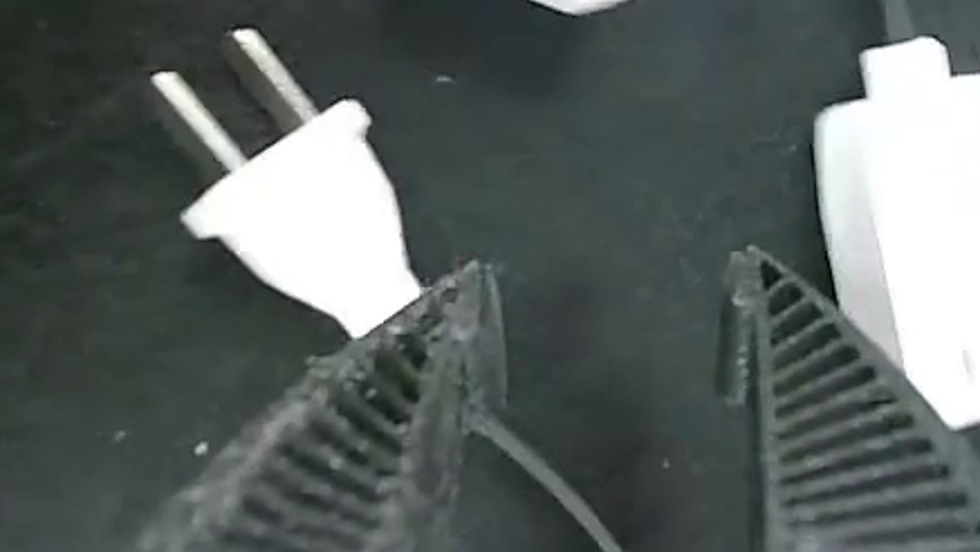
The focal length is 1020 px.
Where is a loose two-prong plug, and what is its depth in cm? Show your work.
Position in the image: (306, 216)
Opposite edges: (183, 221), (375, 157)
Size in pixels = √((375 - 183)² + (221 - 157)²) = 202 px
Real size ≈ 2.6 cm
Depth = focal length × real size / size in pixels = 1020 × 2.6 / 202 = 13.1 cm
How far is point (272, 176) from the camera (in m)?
0.13
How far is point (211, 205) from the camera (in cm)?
13.0
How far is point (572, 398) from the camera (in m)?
0.15
